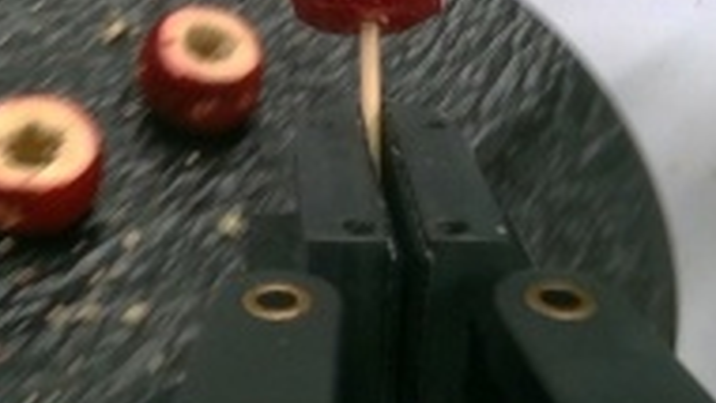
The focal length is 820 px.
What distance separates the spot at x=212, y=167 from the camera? Around 19.3 cm.
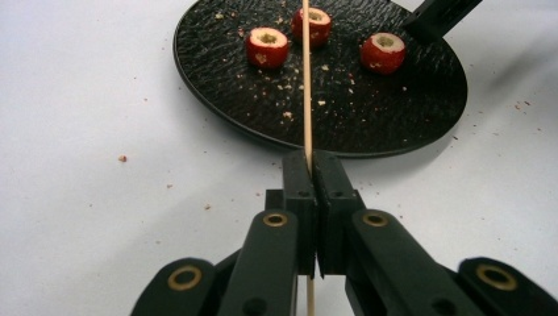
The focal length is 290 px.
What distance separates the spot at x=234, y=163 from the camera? Around 16.2 cm.
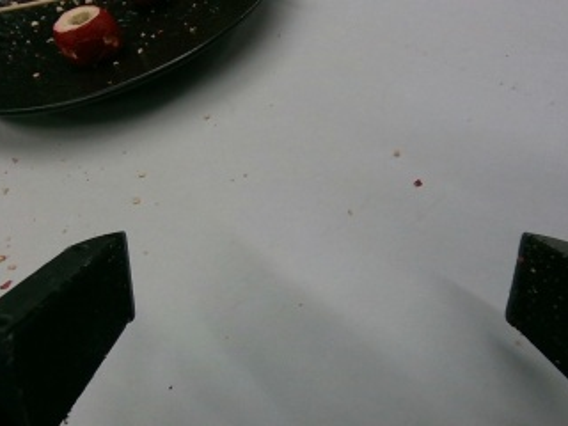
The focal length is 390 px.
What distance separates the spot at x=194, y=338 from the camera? Around 11.7 cm.
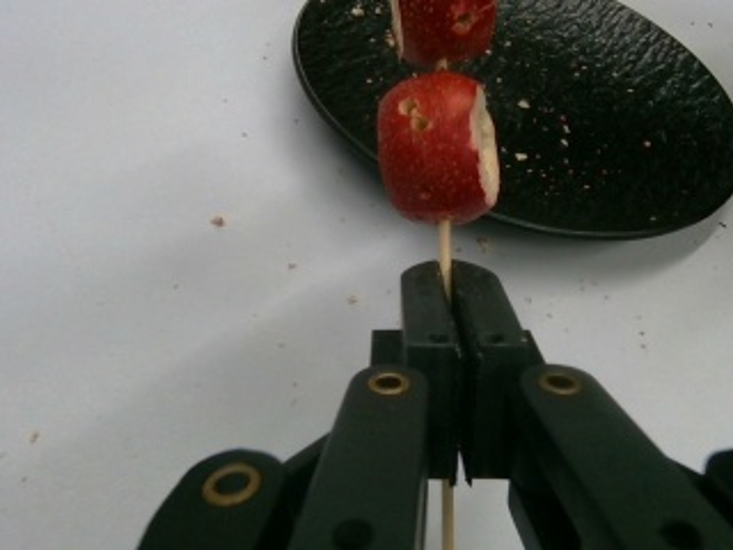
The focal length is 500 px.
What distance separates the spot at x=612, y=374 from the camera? Around 15.9 cm.
